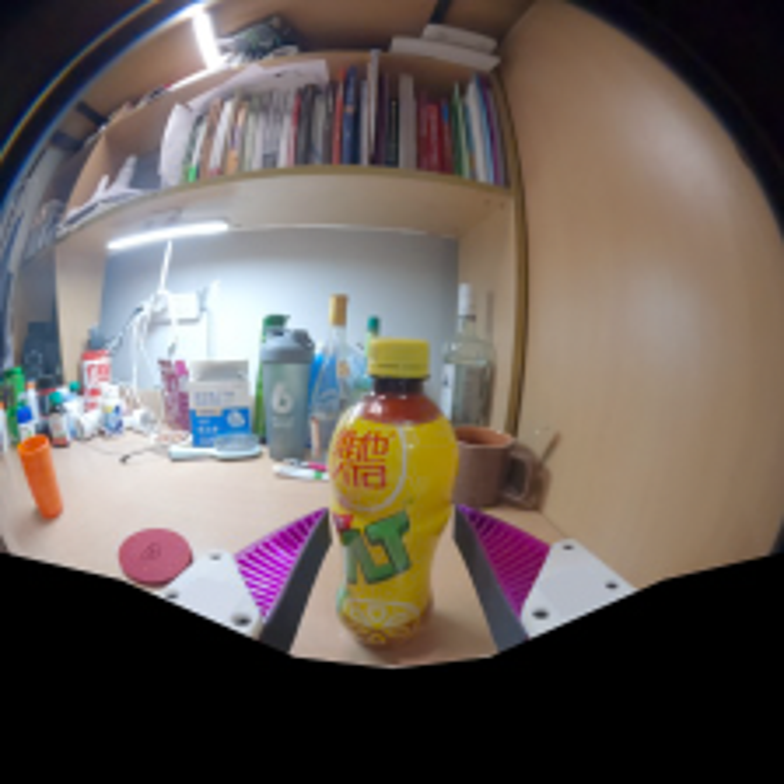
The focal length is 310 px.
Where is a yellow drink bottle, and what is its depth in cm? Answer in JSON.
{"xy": [393, 456], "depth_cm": 12.4}
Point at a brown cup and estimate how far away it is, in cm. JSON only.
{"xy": [495, 470], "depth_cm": 37.1}
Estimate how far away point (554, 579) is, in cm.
7.2
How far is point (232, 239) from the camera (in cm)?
66.8
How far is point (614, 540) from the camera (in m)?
0.225
